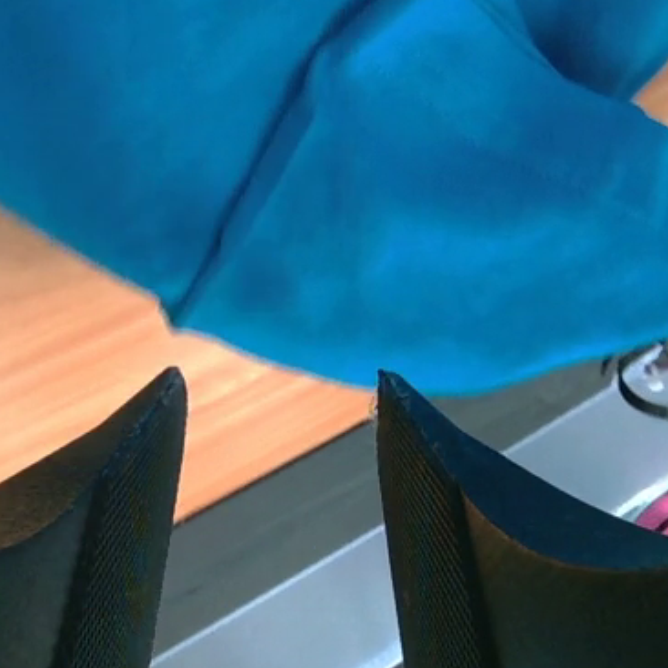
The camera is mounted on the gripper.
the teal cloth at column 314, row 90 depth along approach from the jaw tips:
46 mm
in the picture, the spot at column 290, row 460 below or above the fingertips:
below
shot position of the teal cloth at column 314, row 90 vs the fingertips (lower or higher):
higher
